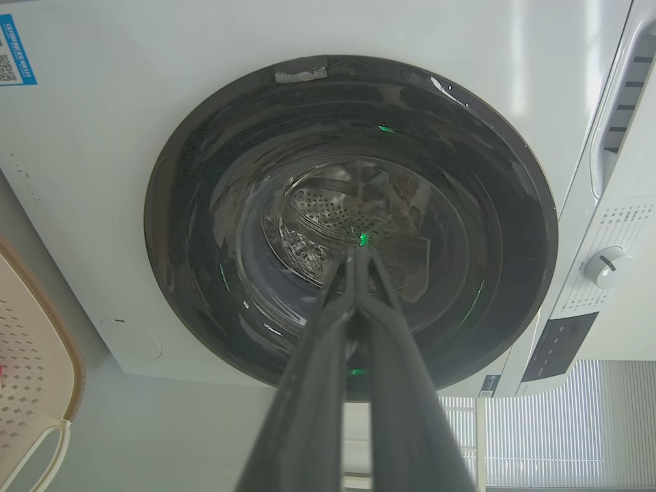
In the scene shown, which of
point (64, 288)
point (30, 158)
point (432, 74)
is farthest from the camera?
point (64, 288)

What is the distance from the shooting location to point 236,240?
1.475 ft

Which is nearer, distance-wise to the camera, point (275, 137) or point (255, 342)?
point (275, 137)

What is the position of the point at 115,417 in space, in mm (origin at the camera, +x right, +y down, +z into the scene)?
(-420, 340, 705)

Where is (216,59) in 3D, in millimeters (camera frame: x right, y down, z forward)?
(-109, -185, 334)

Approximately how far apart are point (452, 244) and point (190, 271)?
339 millimetres

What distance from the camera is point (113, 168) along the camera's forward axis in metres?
0.434

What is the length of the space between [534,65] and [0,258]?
0.565m

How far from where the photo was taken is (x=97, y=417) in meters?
0.663

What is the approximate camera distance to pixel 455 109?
0.294m

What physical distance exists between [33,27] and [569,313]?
76.9 centimetres

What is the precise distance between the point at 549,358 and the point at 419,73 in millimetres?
524

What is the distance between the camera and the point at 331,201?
0.451 m

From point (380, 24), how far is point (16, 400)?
1.991ft

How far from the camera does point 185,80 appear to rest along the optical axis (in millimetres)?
354

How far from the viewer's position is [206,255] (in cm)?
44.7

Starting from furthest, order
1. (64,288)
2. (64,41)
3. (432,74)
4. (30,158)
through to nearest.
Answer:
(64,288) > (30,158) > (64,41) > (432,74)

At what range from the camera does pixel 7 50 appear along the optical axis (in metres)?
0.374

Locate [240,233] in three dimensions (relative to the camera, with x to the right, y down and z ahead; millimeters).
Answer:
(-111, -17, 446)

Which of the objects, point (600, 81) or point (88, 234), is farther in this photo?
point (88, 234)

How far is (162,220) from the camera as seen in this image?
0.416 metres

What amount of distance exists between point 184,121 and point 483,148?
29.8cm

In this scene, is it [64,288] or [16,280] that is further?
[64,288]
